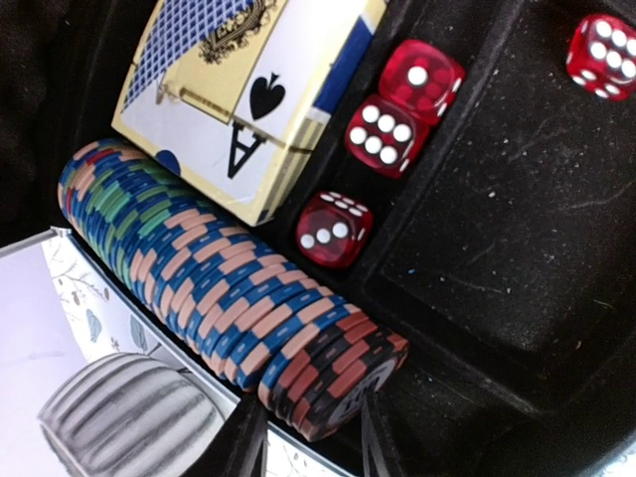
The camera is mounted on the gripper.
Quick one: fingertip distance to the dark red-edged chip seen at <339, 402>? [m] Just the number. 0.027
